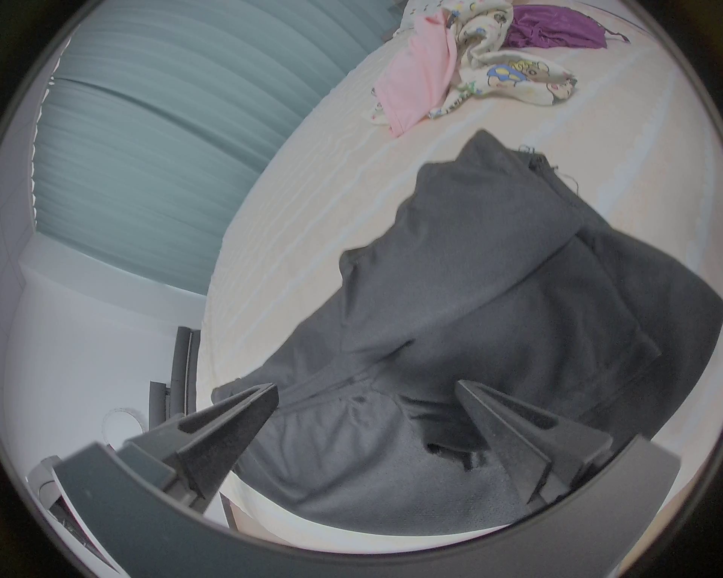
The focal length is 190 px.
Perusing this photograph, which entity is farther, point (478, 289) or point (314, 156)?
point (314, 156)

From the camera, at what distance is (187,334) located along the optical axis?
1.635m

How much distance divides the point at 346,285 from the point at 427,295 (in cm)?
6.8

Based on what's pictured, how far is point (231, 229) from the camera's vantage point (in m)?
1.030

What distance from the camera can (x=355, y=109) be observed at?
35.2cm

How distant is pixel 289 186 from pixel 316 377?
466 mm

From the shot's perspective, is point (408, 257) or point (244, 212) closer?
point (408, 257)

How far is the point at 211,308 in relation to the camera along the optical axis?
76.1 cm

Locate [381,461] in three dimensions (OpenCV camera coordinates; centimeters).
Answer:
(1.4, 11.8, 10.7)

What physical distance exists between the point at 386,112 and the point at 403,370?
30.6cm

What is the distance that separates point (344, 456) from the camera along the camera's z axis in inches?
4.90

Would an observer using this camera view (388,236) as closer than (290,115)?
Yes

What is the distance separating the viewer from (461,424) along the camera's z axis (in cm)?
8.6

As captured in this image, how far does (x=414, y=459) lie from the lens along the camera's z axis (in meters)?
0.095

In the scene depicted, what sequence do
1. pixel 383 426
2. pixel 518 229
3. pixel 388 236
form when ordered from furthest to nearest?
pixel 388 236, pixel 383 426, pixel 518 229

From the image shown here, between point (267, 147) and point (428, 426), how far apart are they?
163.7cm

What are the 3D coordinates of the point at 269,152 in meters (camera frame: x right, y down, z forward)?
(-0.659, -0.975, 1.146)

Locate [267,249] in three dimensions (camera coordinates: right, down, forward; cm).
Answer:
(-20.2, -8.4, 39.4)

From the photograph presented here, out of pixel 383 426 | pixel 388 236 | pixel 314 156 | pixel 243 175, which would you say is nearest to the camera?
pixel 383 426

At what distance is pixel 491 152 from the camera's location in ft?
0.341

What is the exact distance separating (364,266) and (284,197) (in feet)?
1.295

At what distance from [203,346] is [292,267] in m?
0.729

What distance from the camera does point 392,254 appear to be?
0.463 feet
